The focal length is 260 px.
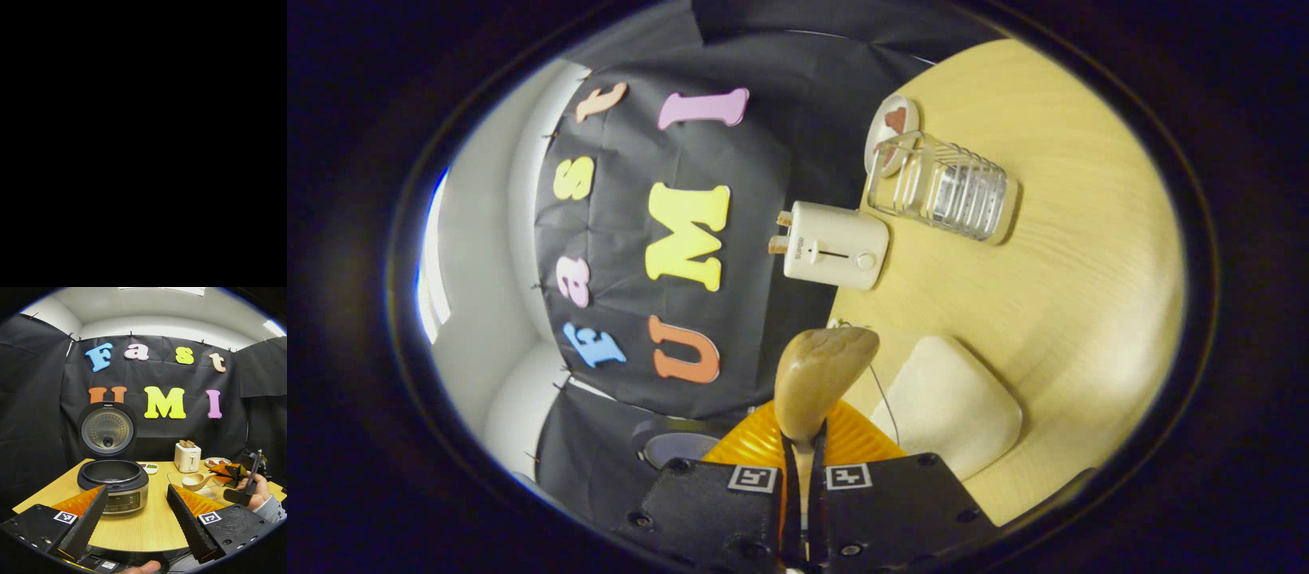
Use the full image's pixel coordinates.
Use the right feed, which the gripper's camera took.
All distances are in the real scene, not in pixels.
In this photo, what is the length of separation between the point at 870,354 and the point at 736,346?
82.8 centimetres

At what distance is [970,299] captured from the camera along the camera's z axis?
0.219 m

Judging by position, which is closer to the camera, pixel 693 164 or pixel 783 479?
pixel 783 479

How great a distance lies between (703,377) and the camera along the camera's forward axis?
35.71 inches

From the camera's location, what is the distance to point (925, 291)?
1.016 feet

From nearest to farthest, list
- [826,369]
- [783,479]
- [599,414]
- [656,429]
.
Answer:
[783,479], [826,369], [656,429], [599,414]

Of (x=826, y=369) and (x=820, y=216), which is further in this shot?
(x=820, y=216)

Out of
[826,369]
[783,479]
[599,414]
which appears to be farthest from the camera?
[599,414]

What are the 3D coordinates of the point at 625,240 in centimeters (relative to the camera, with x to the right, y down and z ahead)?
(-62.3, -21.2, 75.4)

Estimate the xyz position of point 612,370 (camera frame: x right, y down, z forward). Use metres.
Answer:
(-0.872, 0.415, 0.917)

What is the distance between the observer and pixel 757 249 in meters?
0.758

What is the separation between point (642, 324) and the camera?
2.789 feet

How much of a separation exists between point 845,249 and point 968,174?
24.6cm

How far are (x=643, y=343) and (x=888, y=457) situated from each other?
3.406 feet

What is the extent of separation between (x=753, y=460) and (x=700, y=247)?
2.578 ft

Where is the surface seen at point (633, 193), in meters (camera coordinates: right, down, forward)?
(-0.572, -0.388, 0.697)

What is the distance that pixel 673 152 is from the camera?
638 millimetres

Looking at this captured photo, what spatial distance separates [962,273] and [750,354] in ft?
2.527

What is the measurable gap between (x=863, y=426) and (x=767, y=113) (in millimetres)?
849

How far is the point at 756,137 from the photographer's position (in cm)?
62.7

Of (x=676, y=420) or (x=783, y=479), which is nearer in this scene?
(x=783, y=479)

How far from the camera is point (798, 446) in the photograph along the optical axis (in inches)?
3.55

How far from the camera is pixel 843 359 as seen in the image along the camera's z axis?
0.295 feet
